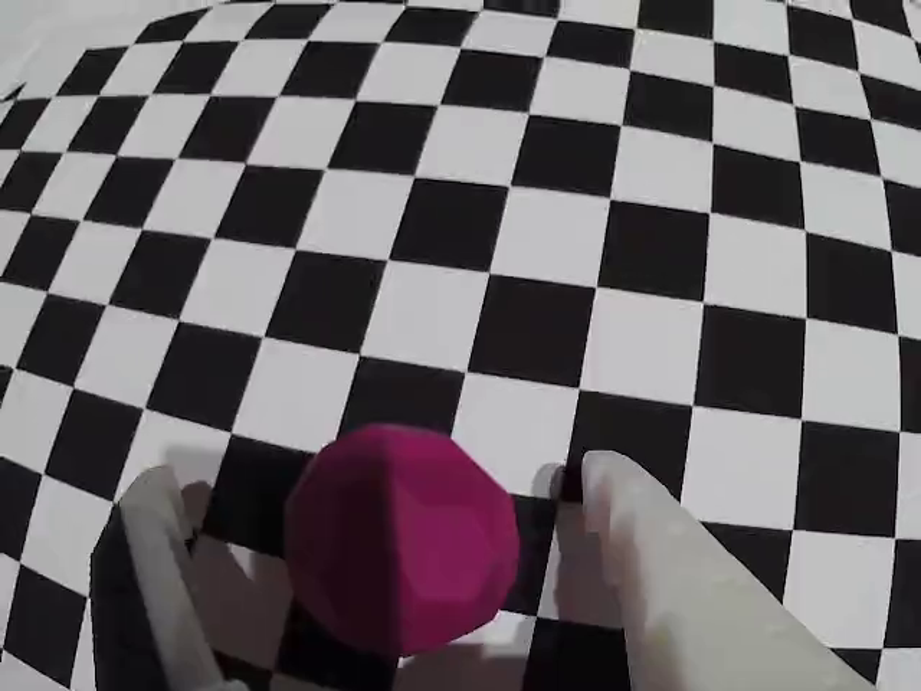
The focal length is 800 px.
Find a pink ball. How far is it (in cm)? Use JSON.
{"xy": [400, 531], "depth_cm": 9.6}
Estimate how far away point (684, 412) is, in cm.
13.3
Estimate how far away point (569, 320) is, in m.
0.142
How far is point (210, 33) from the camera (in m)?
0.188
